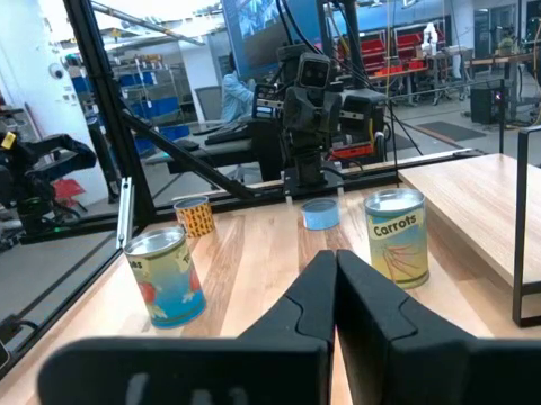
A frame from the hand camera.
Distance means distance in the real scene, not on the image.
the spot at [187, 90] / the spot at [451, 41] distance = 308cm
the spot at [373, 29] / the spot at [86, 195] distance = 332cm
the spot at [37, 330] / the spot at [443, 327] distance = 53cm
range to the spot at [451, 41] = 396cm
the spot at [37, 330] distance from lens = 47cm
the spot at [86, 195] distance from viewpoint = 354cm
